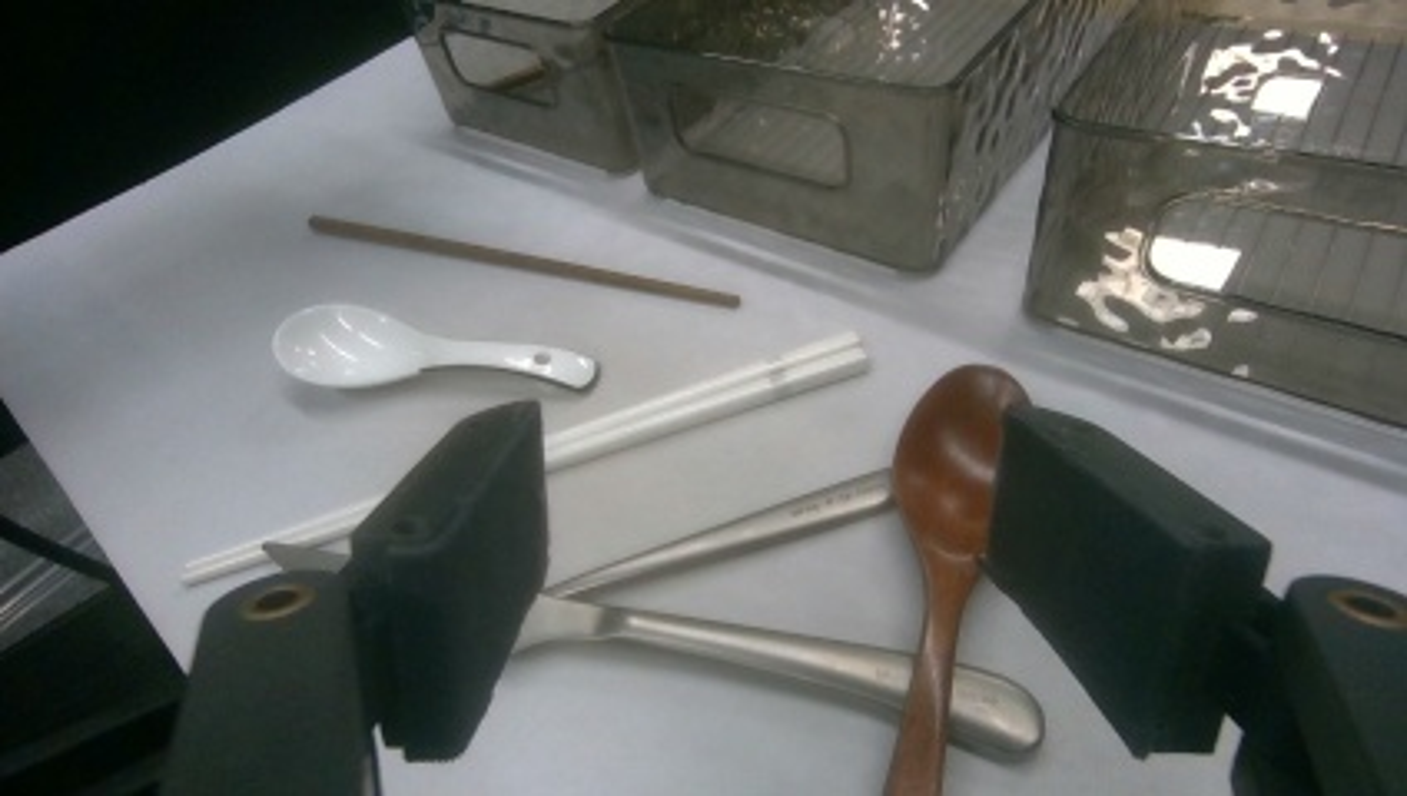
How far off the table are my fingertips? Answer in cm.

10.3 cm

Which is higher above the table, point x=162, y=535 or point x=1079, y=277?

Point x=1079, y=277

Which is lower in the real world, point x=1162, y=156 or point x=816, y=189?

Point x=816, y=189

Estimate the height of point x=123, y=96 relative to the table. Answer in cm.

2.0 cm

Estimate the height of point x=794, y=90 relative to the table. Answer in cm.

7.0 cm

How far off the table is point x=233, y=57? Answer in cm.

1.7 cm

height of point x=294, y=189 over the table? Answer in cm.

0.0 cm

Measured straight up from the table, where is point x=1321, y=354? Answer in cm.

2.2 cm

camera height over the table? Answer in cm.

19.3 cm

